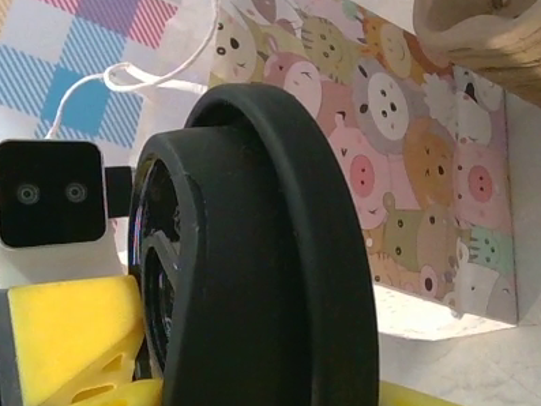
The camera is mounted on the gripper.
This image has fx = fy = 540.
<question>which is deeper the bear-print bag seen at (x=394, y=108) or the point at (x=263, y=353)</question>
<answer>bear-print bag seen at (x=394, y=108)</answer>
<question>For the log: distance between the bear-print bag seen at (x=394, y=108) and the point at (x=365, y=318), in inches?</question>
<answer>12.1</answer>
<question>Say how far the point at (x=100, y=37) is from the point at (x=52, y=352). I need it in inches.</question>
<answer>31.6</answer>
